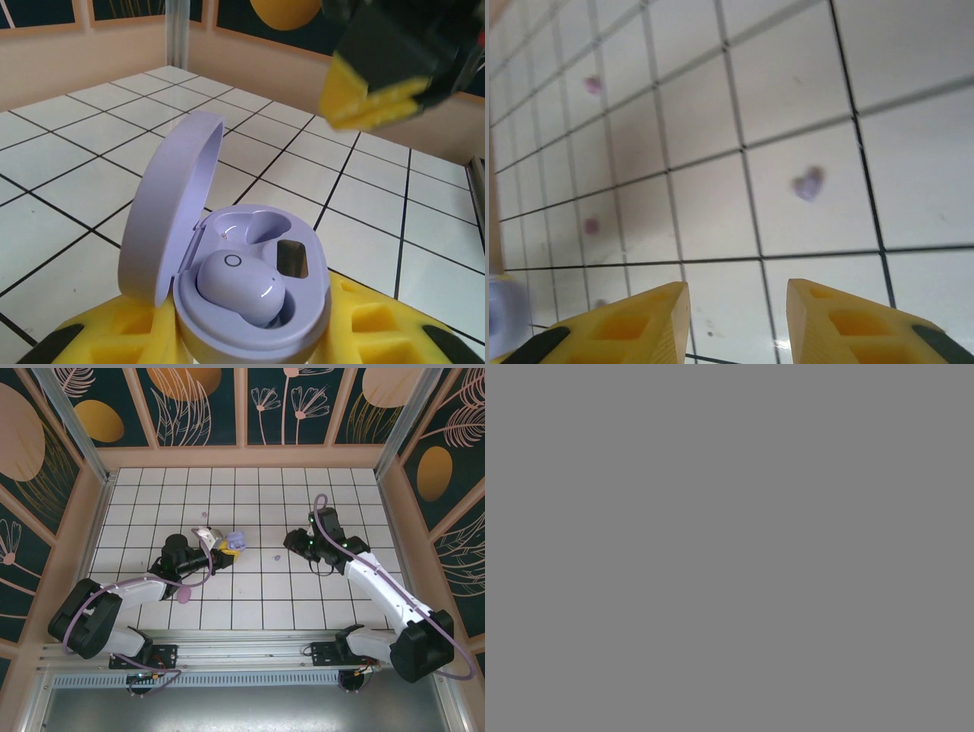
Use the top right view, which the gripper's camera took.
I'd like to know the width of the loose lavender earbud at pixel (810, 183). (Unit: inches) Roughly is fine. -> roughly 1in
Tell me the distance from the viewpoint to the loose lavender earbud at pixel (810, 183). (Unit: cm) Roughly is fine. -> The loose lavender earbud at pixel (810, 183) sits about 24cm away.
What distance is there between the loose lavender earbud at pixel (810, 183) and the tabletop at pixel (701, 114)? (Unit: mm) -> Straight line: 132mm.
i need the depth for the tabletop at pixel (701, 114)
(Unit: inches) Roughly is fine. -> The depth is 12in.
